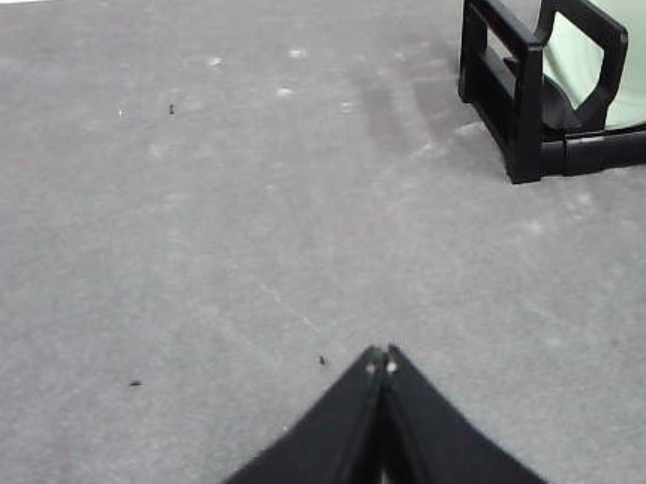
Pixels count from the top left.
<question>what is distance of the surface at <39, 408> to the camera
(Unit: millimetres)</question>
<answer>267 mm</answer>
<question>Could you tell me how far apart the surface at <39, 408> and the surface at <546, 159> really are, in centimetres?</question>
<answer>27.2 cm</answer>
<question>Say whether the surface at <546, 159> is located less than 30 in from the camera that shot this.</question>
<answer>yep</answer>
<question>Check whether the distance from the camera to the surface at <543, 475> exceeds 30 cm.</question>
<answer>nope</answer>
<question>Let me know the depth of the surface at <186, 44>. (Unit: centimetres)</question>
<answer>56.9 cm</answer>
